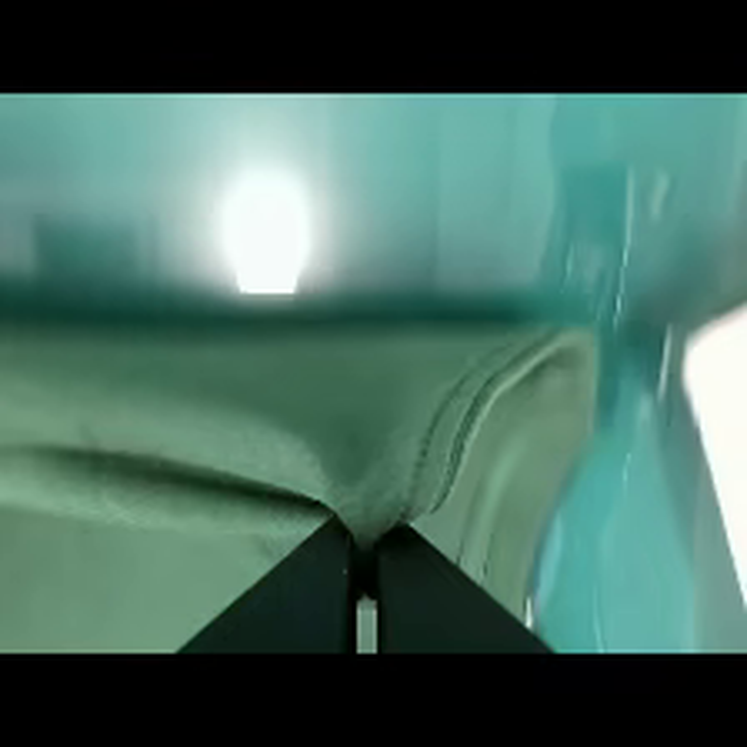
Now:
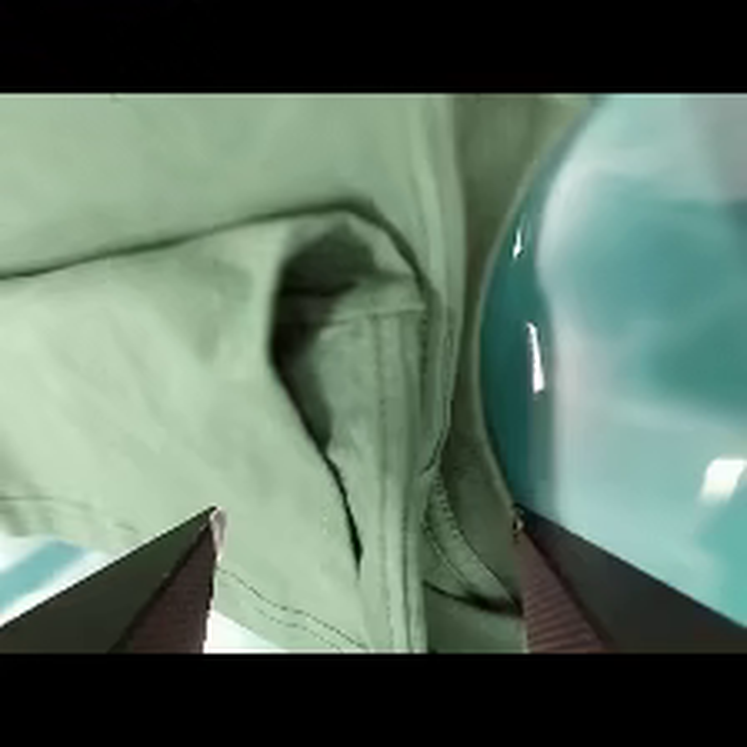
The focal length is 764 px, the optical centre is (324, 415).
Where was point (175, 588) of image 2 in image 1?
on the gripper
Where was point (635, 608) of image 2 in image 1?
on the gripper
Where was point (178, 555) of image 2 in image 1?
on the gripper
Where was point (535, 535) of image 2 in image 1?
on the gripper
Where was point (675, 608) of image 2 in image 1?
on the gripper
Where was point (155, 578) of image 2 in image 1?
on the gripper
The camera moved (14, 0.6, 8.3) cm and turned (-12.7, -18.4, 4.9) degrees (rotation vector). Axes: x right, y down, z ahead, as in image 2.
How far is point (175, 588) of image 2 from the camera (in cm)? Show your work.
Match in image 1: it moves with the camera, so can't triangulate
Depth by eye ≈ 13.7 cm
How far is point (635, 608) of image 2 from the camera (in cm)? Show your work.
Match in image 1: it moves with the camera, so can't triangulate
Depth by eye ≈ 11.9 cm
